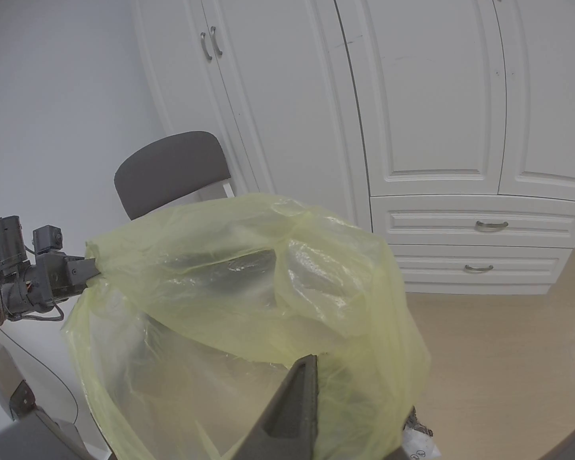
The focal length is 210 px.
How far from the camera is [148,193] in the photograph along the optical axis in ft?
2.060

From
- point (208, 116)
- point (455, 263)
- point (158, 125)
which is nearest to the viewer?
point (455, 263)

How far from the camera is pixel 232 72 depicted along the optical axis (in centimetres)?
57.3

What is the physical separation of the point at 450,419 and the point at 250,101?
3.665 ft

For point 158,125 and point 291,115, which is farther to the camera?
point 158,125

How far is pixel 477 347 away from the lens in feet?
1.441

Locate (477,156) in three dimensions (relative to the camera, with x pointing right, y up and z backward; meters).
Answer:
(0.498, 0.213, -0.401)

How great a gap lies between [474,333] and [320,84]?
37.05 inches

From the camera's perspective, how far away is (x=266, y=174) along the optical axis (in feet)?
2.403

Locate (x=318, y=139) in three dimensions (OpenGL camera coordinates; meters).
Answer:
(0.088, 0.270, -0.587)

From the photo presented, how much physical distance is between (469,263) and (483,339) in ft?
0.914

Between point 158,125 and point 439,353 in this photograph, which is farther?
point 158,125

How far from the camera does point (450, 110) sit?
1.262 feet

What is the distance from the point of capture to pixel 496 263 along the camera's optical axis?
1.623 ft

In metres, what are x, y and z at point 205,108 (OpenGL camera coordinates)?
(-0.302, 0.441, -0.680)

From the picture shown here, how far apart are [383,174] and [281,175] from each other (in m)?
0.337

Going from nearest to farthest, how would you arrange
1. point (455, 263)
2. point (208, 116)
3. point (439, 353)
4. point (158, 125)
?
1. point (439, 353)
2. point (455, 263)
3. point (208, 116)
4. point (158, 125)

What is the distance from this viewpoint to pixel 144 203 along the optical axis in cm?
62.9

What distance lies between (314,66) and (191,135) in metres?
0.448

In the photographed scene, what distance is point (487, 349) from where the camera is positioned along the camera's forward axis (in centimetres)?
41.5

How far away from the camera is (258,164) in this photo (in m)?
0.723

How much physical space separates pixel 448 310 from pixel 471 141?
60.5 cm
